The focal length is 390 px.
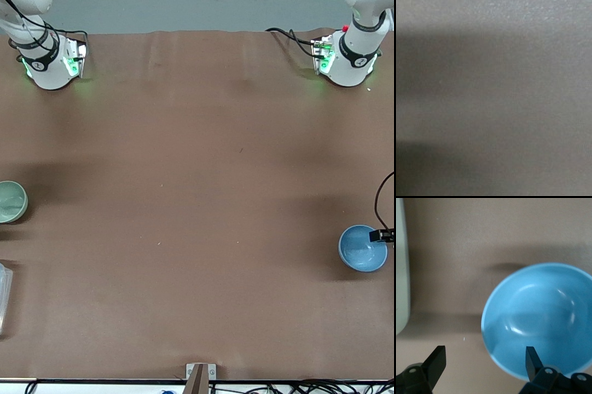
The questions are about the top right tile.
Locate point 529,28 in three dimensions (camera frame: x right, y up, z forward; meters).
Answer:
(0.014, 0.029, 0.167)

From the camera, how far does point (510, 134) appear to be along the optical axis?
6.92 inches

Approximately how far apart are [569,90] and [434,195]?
0.253ft

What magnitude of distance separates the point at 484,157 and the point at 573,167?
0.039 meters

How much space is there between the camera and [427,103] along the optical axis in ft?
0.561

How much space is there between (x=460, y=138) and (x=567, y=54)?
0.192 ft

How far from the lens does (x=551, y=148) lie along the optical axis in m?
0.178

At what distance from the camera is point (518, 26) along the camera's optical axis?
0.167 meters

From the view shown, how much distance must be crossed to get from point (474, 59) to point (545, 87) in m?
0.033

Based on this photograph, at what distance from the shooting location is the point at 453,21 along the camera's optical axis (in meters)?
0.165

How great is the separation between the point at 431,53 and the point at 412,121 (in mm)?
32

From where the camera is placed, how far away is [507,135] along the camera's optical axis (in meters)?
0.176

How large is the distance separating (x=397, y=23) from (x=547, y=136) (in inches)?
3.21

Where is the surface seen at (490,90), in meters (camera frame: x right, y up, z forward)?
(-0.002, 0.003, 0.171)

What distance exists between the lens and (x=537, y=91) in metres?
0.173

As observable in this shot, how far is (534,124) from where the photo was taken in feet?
0.576

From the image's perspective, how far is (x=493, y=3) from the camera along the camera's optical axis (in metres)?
0.164

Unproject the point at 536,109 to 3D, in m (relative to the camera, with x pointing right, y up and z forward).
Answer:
(0.018, -0.005, 0.174)
